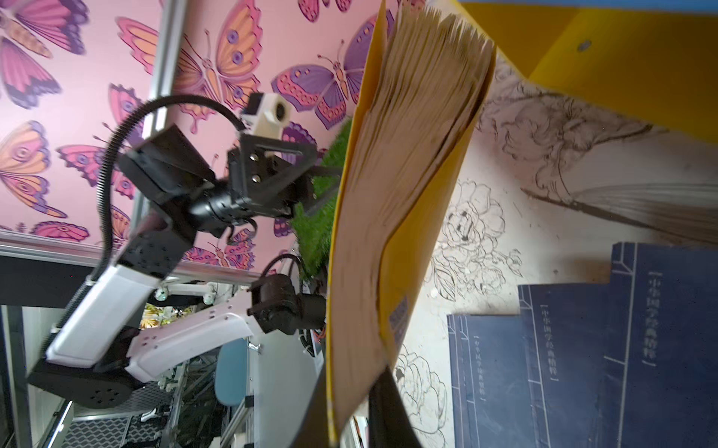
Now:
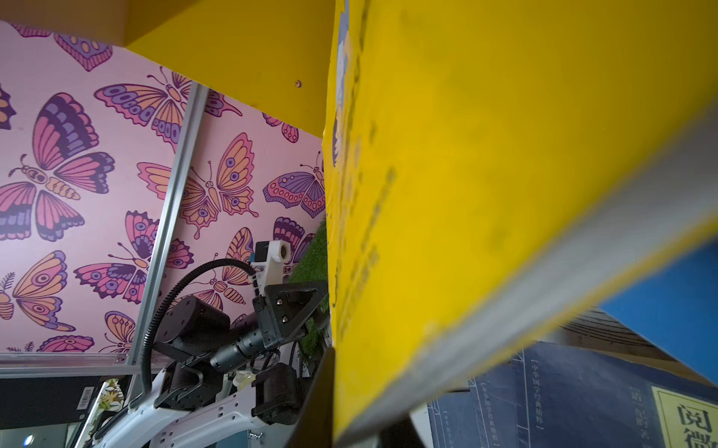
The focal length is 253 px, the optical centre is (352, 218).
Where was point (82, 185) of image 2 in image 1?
[51, 38]
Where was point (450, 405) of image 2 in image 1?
[485, 329]
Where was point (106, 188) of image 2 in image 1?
[81, 47]
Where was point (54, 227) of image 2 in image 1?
[25, 90]
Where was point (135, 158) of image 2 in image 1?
[114, 11]
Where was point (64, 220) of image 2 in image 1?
[36, 83]
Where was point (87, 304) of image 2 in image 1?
[77, 191]
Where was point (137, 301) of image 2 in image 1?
[131, 196]
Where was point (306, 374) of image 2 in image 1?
[307, 292]
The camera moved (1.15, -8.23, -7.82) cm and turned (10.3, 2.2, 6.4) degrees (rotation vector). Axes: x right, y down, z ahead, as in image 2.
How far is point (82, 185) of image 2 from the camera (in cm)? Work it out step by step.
Match in image 1: (51, 38)
Lens distortion: small, but non-square pixels can throw off triangulation
Depth by eye ≈ 51.9 cm
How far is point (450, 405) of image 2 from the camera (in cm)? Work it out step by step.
Match in image 1: (485, 329)
Lens distortion: small, but non-square pixels can throw off triangulation
Depth by eye ≈ 29.4 cm
